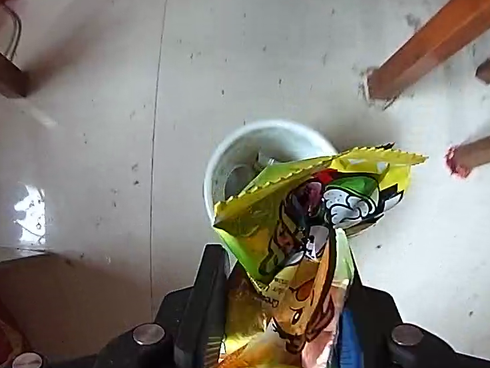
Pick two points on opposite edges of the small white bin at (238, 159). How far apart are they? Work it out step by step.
True span ~ 15.8 cm
Edge pixels: (203, 185), (310, 128)
Span in the image = sqrt((310 - 203)**2 + (185 - 128)**2) = 121 px
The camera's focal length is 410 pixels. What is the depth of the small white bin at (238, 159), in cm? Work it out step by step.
Depth = focal length * true span / span in the image = 410 * 15.8 / 121 = 53.5 cm
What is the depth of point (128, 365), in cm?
6.6
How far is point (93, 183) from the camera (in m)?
0.64
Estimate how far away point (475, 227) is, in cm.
73.7
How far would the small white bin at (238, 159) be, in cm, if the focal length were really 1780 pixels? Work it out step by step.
Depth = focal length * true span / span in the image = 1780 * 15.8 / 121 = 232.4 cm
